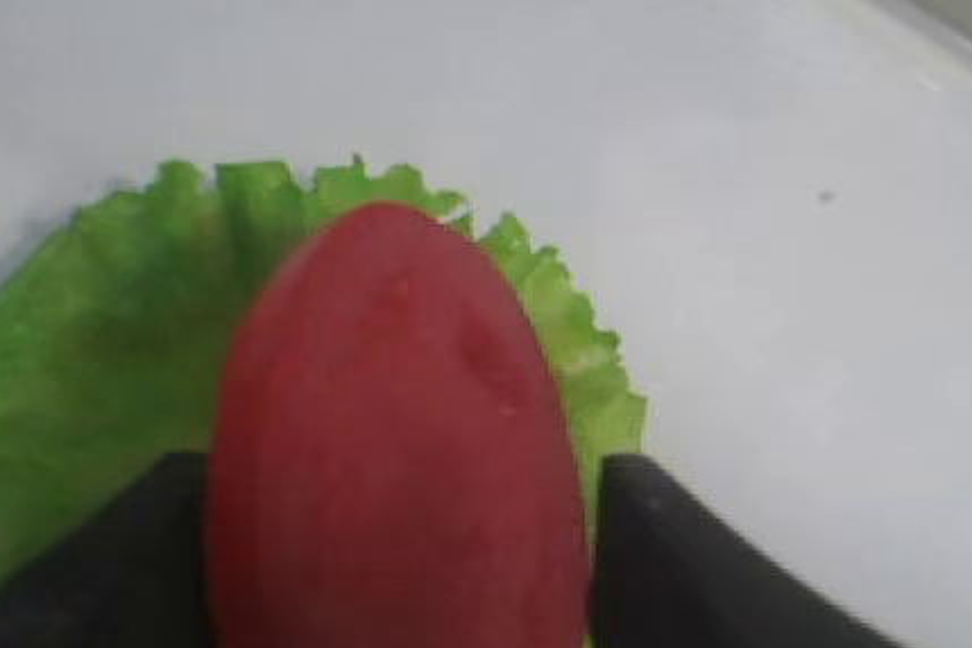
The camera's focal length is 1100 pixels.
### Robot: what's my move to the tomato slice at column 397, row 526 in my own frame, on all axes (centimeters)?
0.1 centimetres left, 0.5 centimetres up, 0.6 centimetres back.

